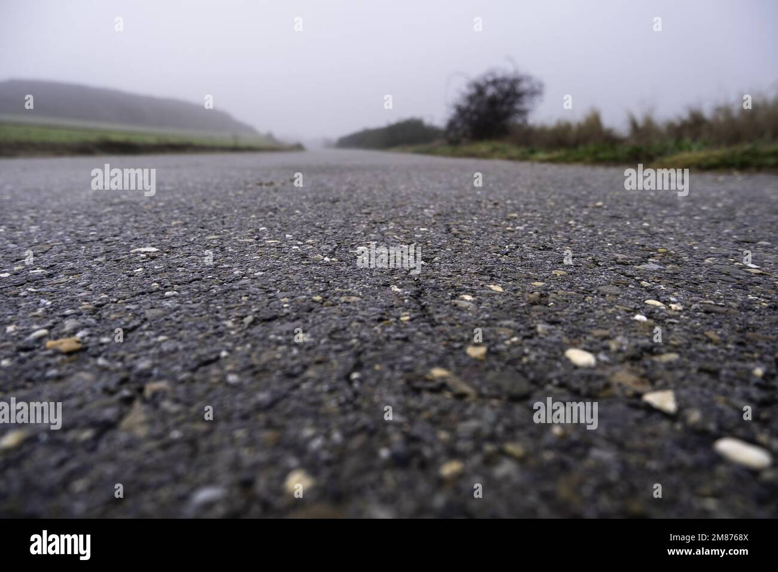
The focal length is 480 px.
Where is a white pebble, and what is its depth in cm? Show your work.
Pixel: (743, 453)
Opposite edges: (713, 444), (772, 462)
Size in pixels = √((772 − 713)² + (462 − 444)²) = 62 px
Real size ≈ 1.4 cm
Depth = focal length × real size ÷ size in pixels = 480 × 1.4 ÷ 62 = 10.8 cm
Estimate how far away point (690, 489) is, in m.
0.11
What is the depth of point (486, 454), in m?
0.11
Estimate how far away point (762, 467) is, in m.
0.11
